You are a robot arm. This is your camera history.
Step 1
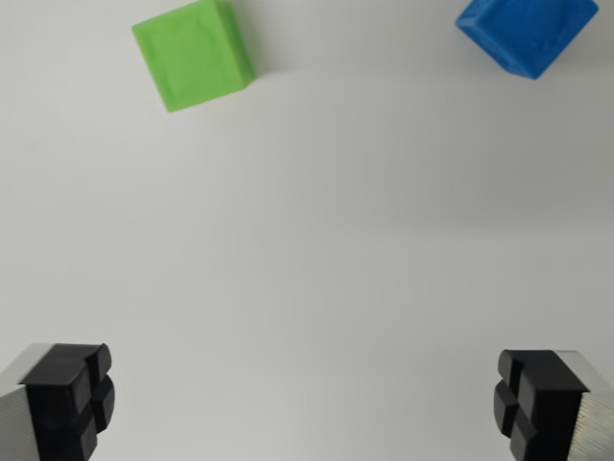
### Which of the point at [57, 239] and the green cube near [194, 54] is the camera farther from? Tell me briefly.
The point at [57, 239] is farther.

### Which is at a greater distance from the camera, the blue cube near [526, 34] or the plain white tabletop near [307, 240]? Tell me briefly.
My answer is the plain white tabletop.

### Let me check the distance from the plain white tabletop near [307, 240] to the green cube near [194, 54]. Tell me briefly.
169 mm

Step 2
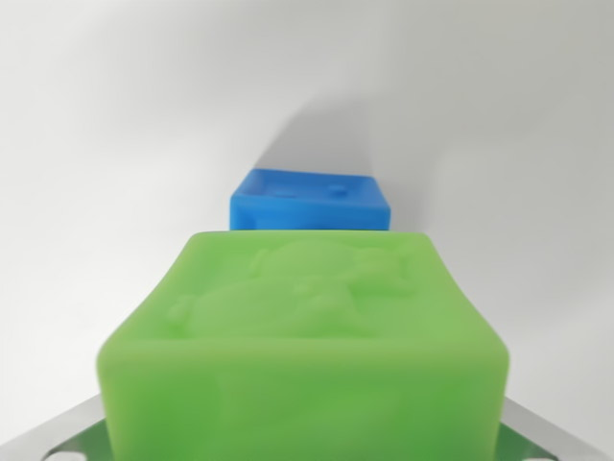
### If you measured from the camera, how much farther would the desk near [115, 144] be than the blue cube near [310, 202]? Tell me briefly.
It's 44 mm farther away.

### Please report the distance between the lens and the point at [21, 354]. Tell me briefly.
Somewhere near 233 mm.

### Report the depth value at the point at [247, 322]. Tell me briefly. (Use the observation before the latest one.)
432 mm or so.

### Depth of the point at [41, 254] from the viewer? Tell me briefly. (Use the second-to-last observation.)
About 411 mm from the camera.

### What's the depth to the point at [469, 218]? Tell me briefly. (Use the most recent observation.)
I'd estimate 212 mm.

